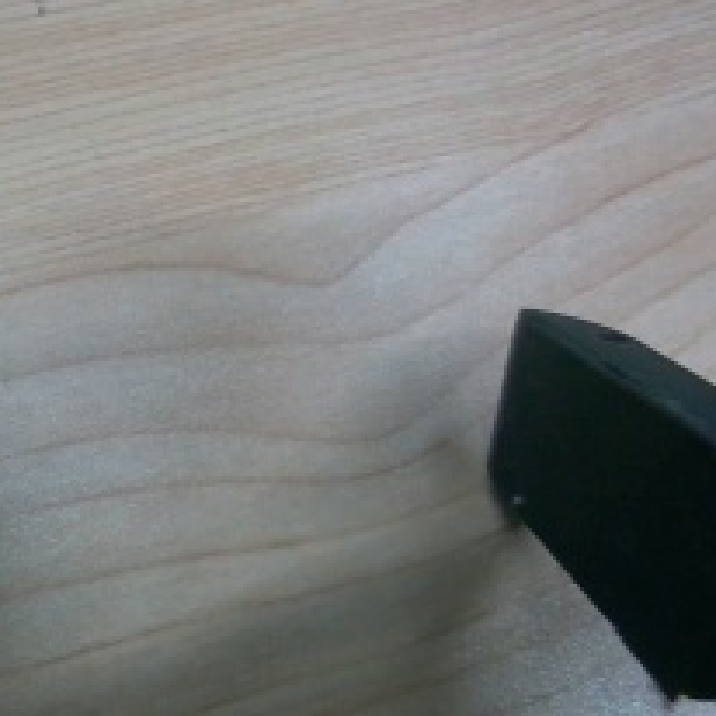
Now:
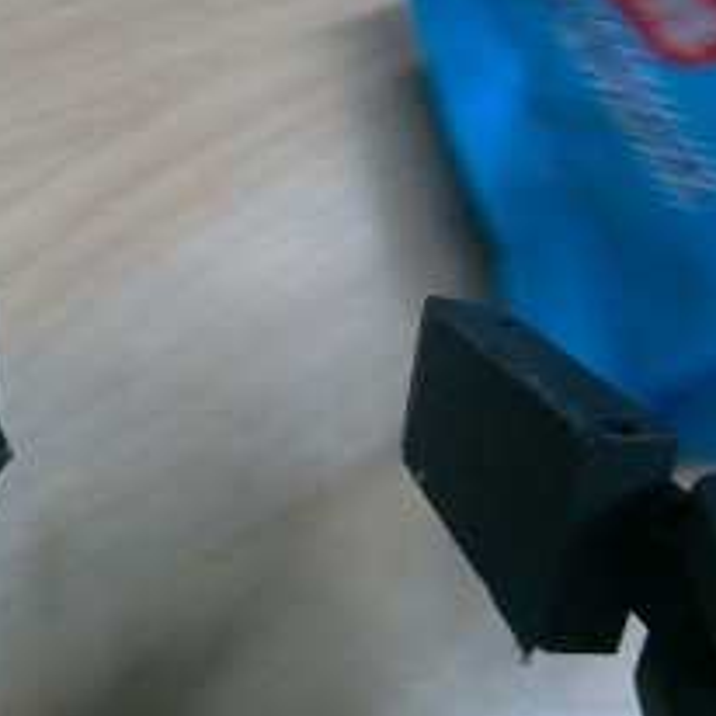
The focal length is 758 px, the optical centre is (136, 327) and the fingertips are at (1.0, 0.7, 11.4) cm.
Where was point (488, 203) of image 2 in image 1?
out of view
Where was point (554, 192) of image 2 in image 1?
out of view
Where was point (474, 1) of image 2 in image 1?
out of view
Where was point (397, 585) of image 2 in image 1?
out of view
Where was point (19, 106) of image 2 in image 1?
[421, 87]
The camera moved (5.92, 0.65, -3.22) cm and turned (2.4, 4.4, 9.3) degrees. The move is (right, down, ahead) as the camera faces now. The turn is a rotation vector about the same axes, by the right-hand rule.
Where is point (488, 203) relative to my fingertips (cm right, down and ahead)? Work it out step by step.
Match in image 1: out of view, so can't triangulate
Estimated depth ~ 13.6 cm
Right of the camera = (x - centre x) * depth / focal length = (488 - 136) * 13.6 / 758 = 6.3 cm
Down from the camera = (y - centre y) * depth / focal length = (203 - 327) * 13.6 / 758 = -2.2 cm
From the fingertips = (right, down, depth) - fingertips = (6.3, -2.2, 13.6) - (1.0, 0.7, 11.4) = (5.3, -2.9, 2.2) cm
Would the fingertips close on that exact spot? no
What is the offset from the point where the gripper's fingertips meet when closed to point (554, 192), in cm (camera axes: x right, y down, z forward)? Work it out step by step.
Match in image 1: out of view, so can't triangulate
Estimated depth ~ 12.9 cm
Right of the camera = (x - centre x) * depth / focal length = (554 - 136) * 12.9 / 758 = 7.1 cm
Down from the camera = (y - centre y) * depth / focal length = (192 - 327) * 12.9 / 758 = -2.3 cm
From the fingertips = (right, down, depth) - fingertips = (7.1, -2.3, 12.9) - (1.0, 0.7, 11.4) = (6.1, -3.0, 1.5) cm
Would the fingertips close on that exact spot? no
